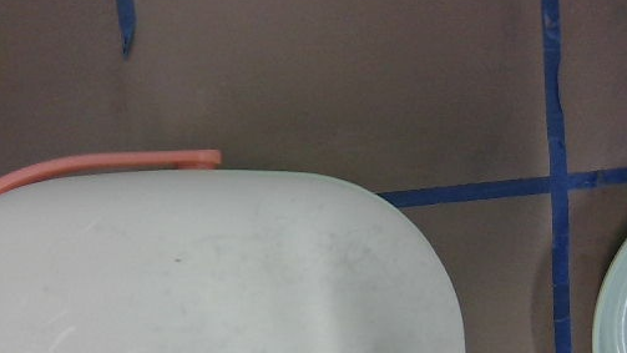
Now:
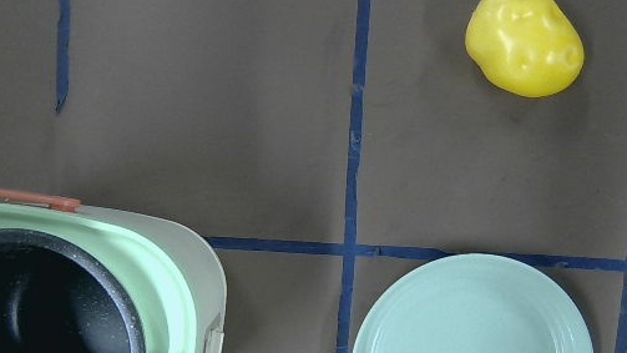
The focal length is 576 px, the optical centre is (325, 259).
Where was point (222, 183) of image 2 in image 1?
[370, 118]
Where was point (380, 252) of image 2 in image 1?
[603, 180]
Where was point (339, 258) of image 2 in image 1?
[547, 197]
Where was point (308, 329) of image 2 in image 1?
[513, 303]
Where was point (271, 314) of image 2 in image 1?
[459, 290]
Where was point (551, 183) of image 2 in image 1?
out of view
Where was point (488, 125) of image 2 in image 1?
out of view
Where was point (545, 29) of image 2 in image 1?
out of view
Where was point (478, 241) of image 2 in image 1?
out of view
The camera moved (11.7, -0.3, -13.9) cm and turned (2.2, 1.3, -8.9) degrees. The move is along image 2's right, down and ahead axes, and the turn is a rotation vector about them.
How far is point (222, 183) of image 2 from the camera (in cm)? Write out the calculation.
Same point in image 1: (370, 118)
Lens distortion: small
With the camera's turn undone = (370, 118) rotated by (-2.2, -1.3, 8.9) degrees = (376, 149)
Disparity in x = 376 - 222 = 154 px
Pixels from centre = 376 - 325 = 51 px
Depth = (focal length * move right - pixels from centre * move ahead) / disparity = (576 * 11.7 - 51 * (-13.9)) / 154 = (6739.2 - (-708.9)) / 154 = 7448.1 / 154 = 48.4 cm
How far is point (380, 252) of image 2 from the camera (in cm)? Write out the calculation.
Same point in image 1: (603, 180)
Lens distortion: small
With the camera's turn undone = (603, 180) rotated by (-2.2, -1.3, 8.9) degrees = (593, 245)
Disparity in x = 593 - 380 = 213 px
Pixels from centre = 593 - 325 = 268 px
Depth = (focal length * move right - pixels from centre * move ahead) / disparity = (576 * 11.7 - 268 * (-13.9)) / 213 = (6739.2 - (-3725.2)) / 213 = 10464.4 / 213 = 49.1 cm
